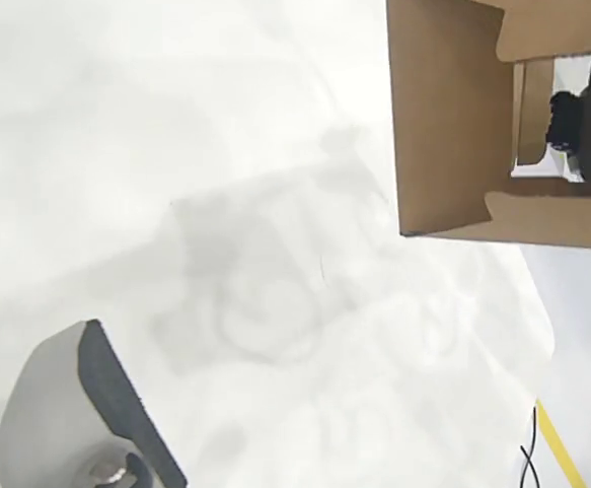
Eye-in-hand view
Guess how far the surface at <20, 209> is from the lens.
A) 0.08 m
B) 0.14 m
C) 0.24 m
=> C) 0.24 m
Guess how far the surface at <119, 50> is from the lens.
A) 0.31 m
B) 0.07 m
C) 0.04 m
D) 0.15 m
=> A) 0.31 m
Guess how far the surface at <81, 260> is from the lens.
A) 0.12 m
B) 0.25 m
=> B) 0.25 m
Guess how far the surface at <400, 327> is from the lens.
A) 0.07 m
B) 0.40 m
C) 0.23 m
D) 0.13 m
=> B) 0.40 m
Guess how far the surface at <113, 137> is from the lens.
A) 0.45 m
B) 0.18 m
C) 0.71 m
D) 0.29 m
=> D) 0.29 m
